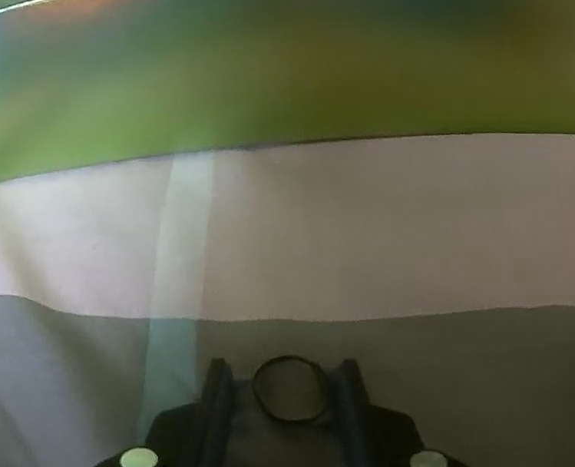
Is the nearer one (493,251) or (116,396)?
(116,396)

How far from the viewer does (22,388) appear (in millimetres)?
117

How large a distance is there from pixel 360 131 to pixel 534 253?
0.251ft

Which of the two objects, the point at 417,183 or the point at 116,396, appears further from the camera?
the point at 417,183

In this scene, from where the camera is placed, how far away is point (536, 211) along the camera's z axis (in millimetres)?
156

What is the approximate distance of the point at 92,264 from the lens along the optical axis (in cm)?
14.2

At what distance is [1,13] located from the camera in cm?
10.7

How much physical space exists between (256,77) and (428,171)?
0.229 ft

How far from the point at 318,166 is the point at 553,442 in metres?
0.119

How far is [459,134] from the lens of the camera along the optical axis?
0.177 metres

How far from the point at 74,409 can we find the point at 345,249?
0.094m

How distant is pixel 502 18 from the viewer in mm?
132

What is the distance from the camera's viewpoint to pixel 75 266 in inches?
5.57

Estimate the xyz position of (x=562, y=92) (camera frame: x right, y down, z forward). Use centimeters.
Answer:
(11.0, -5.7, 16.1)

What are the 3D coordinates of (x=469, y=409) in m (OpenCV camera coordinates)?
(0.050, 0.048, 0.117)

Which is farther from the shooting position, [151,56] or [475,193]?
[475,193]

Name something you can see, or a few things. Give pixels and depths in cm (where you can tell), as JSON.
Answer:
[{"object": "bedsheet", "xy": [358, 243], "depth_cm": 14.8}, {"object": "thin dark ring", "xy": [290, 391]}, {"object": "green box", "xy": [281, 74], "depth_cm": 14.5}]

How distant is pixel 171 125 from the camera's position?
156 mm
